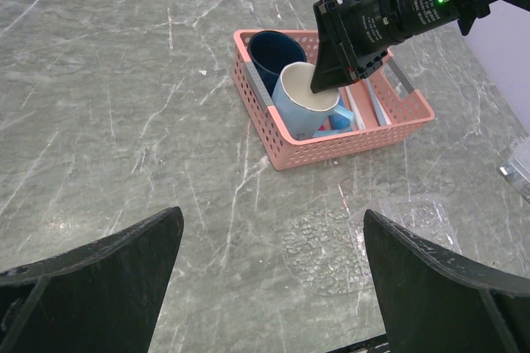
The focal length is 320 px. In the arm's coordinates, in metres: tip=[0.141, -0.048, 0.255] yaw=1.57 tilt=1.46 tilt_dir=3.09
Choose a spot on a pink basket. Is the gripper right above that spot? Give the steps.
Pink basket: at (291, 152)
Spot straight below the gripper: (198, 307)
Gap right in the image ~ 0.084 m
Gap up in the image ~ 0.188 m
Image right, in the arm's axes = (cos(yaw), sin(yaw)) = (cos(1.57), sin(1.57)) = (0.001, 1.000)
Image up, in the arm's axes = (-sin(yaw), cos(yaw)) = (-1.000, 0.001)
Move = gap right * image right + gap up * image up = 0.084 * (0.001, 1.000) + 0.188 * (-1.000, 0.001) = (-0.188, 0.084) m
Target = tip + move = (0.141, -0.048) + (-0.188, 0.084) = (-0.047, 0.036) m
Length of the move = sqrt((-0.188)**2 + 0.084**2) = 0.206 m
Lined up (within 0.02 m)? 0.206 >= 0.02, so no
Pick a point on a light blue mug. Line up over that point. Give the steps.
Light blue mug: at (321, 106)
Spot straight below the gripper: (198, 307)
Gap right in the image ~ 0.114 m
Gap up in the image ~ 0.249 m
Image right, in the arm's axes = (cos(yaw), sin(yaw)) = (cos(1.57), sin(1.57)) = (0.001, 1.000)
Image up, in the arm's axes = (-sin(yaw), cos(yaw)) = (-1.000, 0.001)
Move = gap right * image right + gap up * image up = 0.114 * (0.001, 1.000) + 0.249 * (-1.000, 0.001) = (-0.249, 0.114) m
Target = tip + move = (0.141, -0.048) + (-0.249, 0.114) = (-0.108, 0.066) m
Length of the move = sqrt((-0.249)**2 + 0.114**2) = 0.274 m
Already lined up (within 0.02 m)? 0.274 >= 0.02, so no
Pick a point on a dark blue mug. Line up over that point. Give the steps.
Dark blue mug: at (275, 51)
Spot straight below the gripper: (198, 307)
Gap right in the image ~ 0.054 m
Gap up in the image ~ 0.370 m
Image right, in the arm's axes = (cos(yaw), sin(yaw)) = (cos(1.57), sin(1.57)) = (0.001, 1.000)
Image up, in the arm's axes = (-sin(yaw), cos(yaw)) = (-1.000, 0.001)
Move = gap right * image right + gap up * image up = 0.054 * (0.001, 1.000) + 0.370 * (-1.000, 0.001) = (-0.370, 0.054) m
Target = tip + move = (0.141, -0.048) + (-0.370, 0.054) = (-0.229, 0.006) m
Length of the move = sqrt((-0.370)**2 + 0.054**2) = 0.374 m
Already lined up (within 0.02 m)? 0.374 >= 0.02, so no
